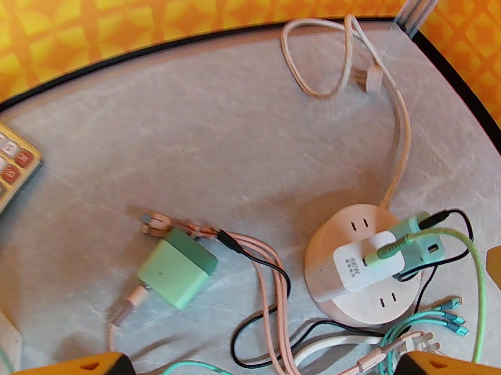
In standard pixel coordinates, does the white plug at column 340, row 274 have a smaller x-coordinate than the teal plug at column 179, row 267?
no
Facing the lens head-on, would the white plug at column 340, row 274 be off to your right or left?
left
